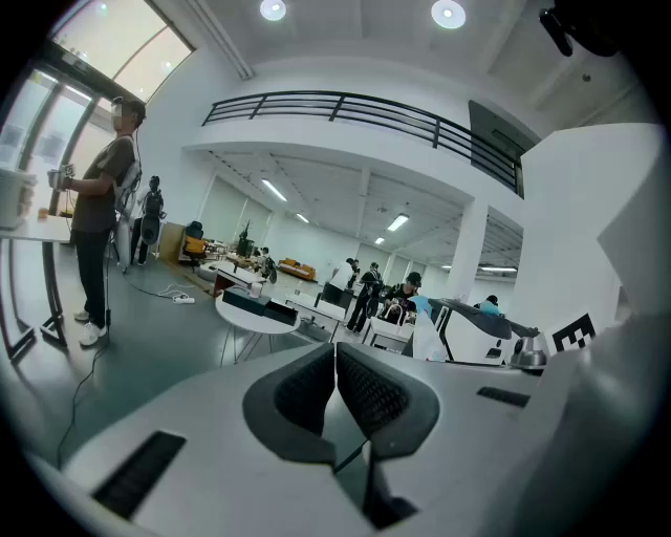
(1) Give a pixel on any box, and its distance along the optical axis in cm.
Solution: (261, 307), 83 cm
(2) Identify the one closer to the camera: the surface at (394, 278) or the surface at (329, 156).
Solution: surface at (329, 156)
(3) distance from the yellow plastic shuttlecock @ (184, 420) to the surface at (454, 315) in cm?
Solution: yellow plastic shuttlecock not found
